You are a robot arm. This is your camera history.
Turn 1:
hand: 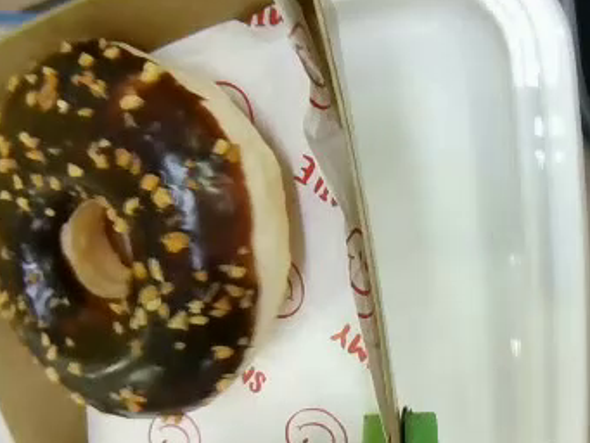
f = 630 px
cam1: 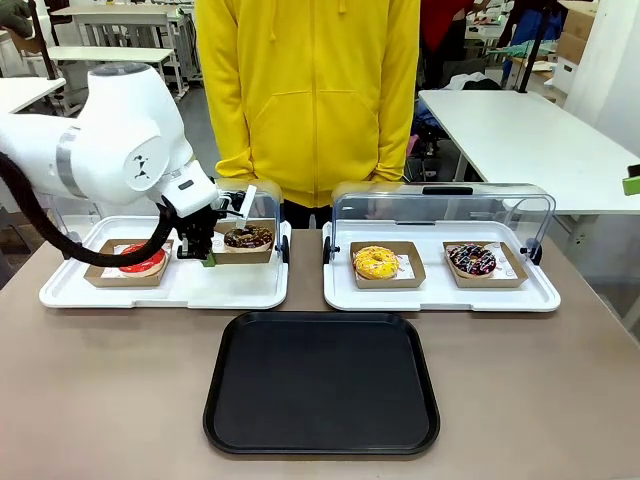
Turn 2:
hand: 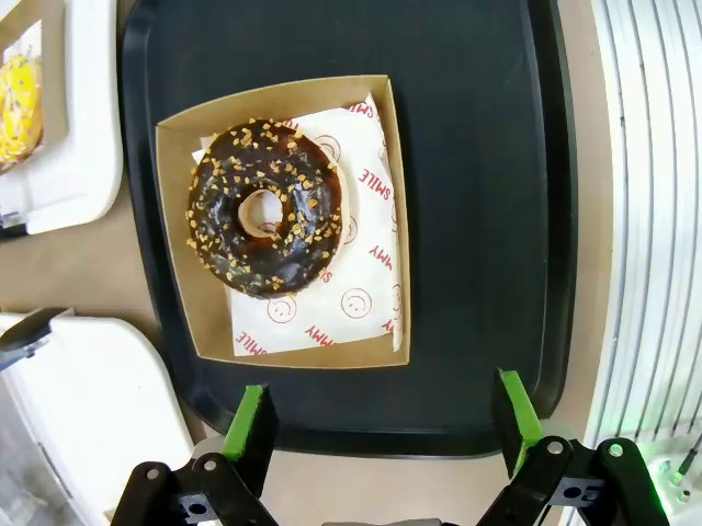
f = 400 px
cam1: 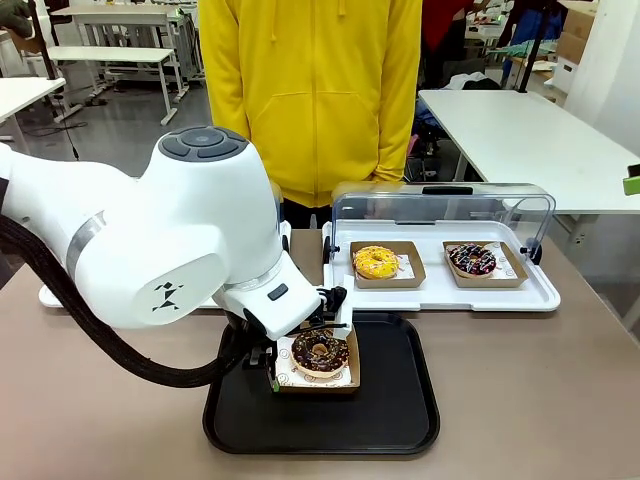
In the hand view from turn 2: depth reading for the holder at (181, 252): 21.5 centimetres.
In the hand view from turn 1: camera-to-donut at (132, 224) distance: 12.5 centimetres.
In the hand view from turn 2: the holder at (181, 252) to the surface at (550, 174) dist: 21.0 centimetres.
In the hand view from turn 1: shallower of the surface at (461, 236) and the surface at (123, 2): The surface at (123, 2).
